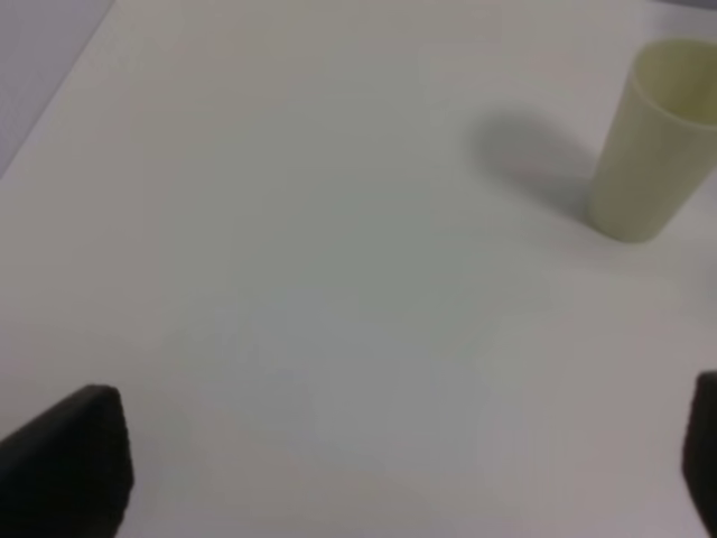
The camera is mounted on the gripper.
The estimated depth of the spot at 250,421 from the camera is 36.3cm.
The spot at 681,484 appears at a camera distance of 35.0cm.
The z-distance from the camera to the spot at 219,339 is 39.6cm.
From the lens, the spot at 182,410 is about 36.6cm away.
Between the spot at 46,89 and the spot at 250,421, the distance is 33.3cm.
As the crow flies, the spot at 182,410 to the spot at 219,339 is 4.8cm.
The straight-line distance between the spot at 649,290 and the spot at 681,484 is 12.8cm.
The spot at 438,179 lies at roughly 49.2cm from the camera.
